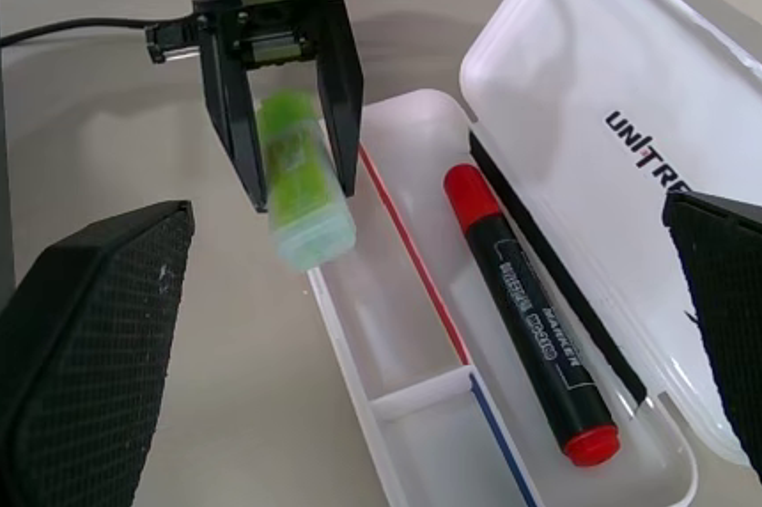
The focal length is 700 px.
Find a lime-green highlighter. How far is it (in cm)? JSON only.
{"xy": [311, 220], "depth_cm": 22.2}
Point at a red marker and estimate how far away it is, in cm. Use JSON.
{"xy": [567, 392], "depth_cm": 22.2}
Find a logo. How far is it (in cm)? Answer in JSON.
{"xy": [651, 162], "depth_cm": 24.4}
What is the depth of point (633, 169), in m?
0.248
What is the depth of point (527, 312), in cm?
24.5
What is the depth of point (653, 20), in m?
0.249
